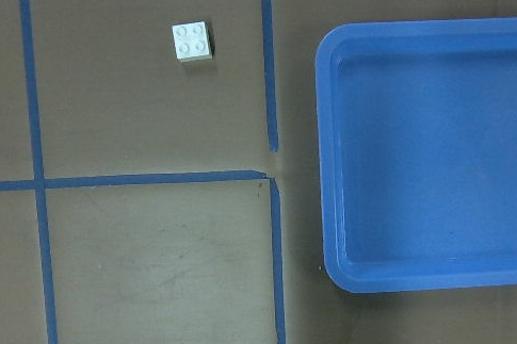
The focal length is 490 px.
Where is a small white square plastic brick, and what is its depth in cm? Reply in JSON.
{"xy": [192, 43], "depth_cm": 48.9}
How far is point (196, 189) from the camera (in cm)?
51.5
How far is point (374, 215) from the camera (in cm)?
52.3
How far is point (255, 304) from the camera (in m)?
0.528
